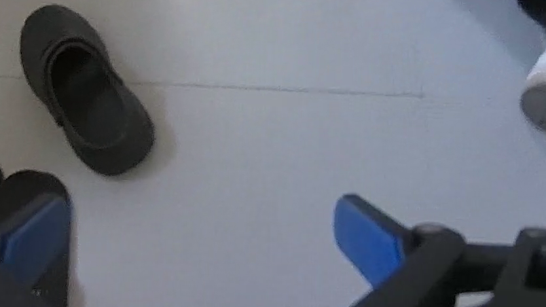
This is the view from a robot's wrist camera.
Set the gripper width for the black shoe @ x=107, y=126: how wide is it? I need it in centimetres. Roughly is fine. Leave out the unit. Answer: 9
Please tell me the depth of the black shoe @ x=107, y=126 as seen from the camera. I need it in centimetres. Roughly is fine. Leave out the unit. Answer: 54
